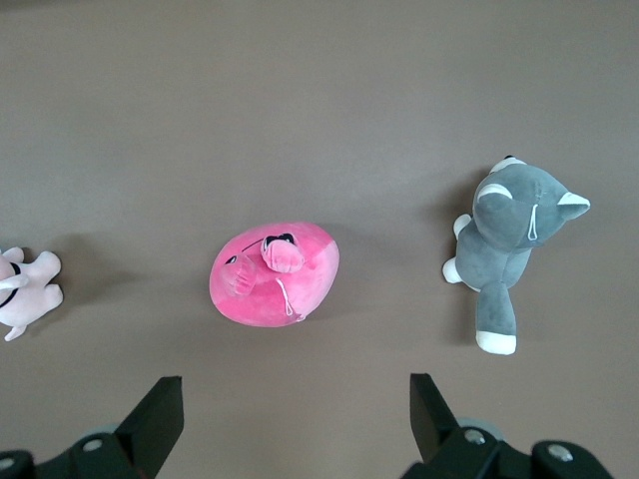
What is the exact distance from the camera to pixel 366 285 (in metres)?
0.636

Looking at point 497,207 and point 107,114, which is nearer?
point 497,207

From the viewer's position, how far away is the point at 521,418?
0.650 meters

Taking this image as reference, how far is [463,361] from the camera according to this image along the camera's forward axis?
0.644 meters

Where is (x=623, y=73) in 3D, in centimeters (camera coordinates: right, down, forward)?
(48.1, -26.8, 61.2)

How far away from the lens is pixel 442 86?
0.614m

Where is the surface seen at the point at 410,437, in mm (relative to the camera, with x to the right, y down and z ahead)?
(151, 334, 652)

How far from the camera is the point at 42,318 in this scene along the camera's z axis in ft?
2.098

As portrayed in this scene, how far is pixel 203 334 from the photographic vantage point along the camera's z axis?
0.641 meters

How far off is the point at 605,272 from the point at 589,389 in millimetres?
200

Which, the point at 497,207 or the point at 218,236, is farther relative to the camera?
the point at 218,236

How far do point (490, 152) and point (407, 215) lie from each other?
0.549 ft

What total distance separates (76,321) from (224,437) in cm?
31.5

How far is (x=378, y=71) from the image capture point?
0.613 metres

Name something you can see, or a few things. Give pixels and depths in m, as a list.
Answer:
- pink toy [275, 273]: 0.469 m

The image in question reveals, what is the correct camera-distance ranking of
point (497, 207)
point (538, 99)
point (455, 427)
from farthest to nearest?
point (538, 99) → point (497, 207) → point (455, 427)

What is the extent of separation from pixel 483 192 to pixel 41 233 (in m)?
0.683

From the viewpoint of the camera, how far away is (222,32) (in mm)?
609
